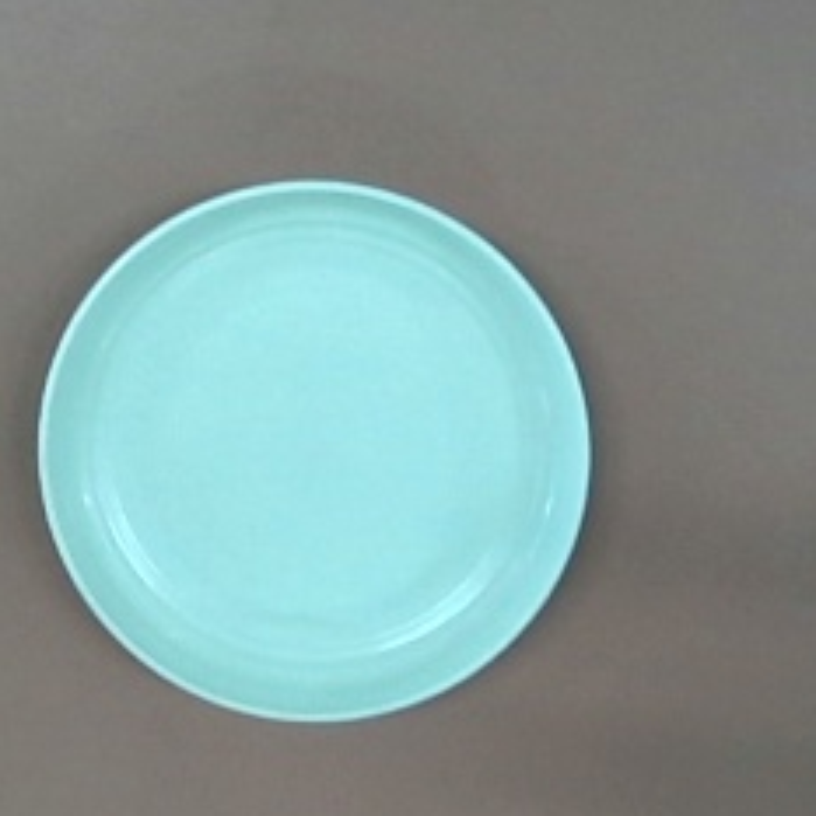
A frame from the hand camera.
(1) Ignore everything else; how wide is the pale mint-green round plate? Report lengths in centimeters. Don't use digits.
Solution: Twenty centimetres
(2) Quick one: depth of the pale mint-green round plate? Report lengths in centimeters. Don't use digits.
Solution: Fifty-one centimetres
